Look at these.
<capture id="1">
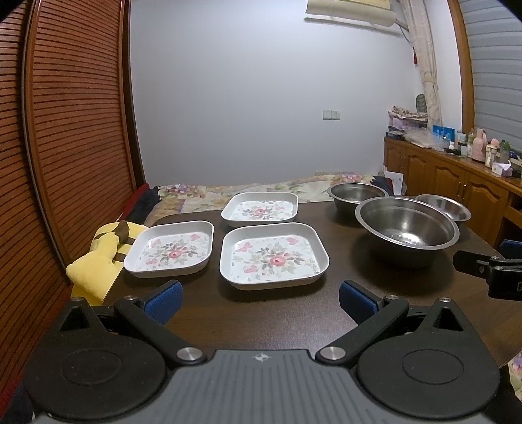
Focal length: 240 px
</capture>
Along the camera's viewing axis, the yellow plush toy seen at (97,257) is 48.9 cm out.
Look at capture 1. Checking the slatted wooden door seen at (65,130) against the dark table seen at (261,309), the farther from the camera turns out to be the slatted wooden door.
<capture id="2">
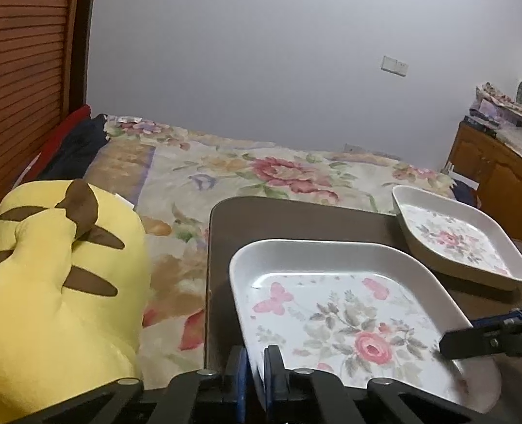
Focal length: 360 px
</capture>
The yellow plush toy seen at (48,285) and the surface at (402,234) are 33.0 cm apart.
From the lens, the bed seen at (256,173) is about 112.0 cm away.
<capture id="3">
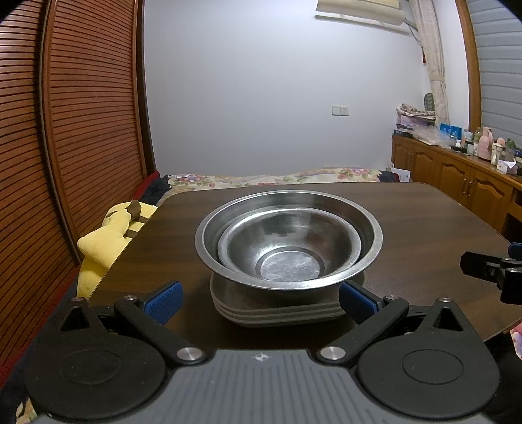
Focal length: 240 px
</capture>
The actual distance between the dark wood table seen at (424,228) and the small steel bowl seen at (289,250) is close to 25.9 cm.
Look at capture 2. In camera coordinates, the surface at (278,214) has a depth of 32.3 cm.
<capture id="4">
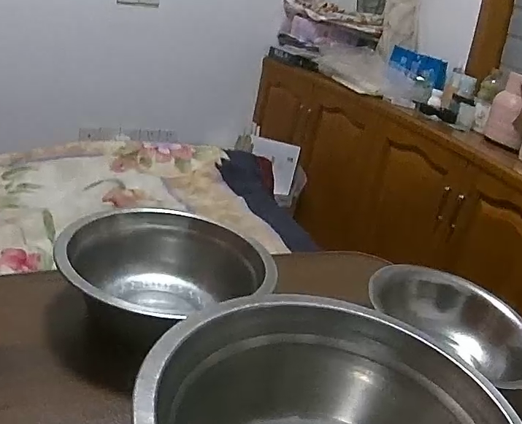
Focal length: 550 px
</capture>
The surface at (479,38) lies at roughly 187.6 cm from the camera.
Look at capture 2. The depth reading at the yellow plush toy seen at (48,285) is 26.9 cm.
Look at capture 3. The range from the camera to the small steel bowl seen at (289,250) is 27.3 cm.
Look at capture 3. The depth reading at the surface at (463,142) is 136.5 cm.
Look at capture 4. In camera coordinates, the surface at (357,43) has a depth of 219.5 cm.
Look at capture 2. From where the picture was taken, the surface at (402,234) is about 33.4 cm away.
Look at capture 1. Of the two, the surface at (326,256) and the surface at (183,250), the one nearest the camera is the surface at (326,256).
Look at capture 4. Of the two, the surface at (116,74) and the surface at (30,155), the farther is the surface at (116,74).
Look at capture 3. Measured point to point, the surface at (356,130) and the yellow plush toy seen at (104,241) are 233.0 cm apart.
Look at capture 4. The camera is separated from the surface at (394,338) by 25.5 cm.
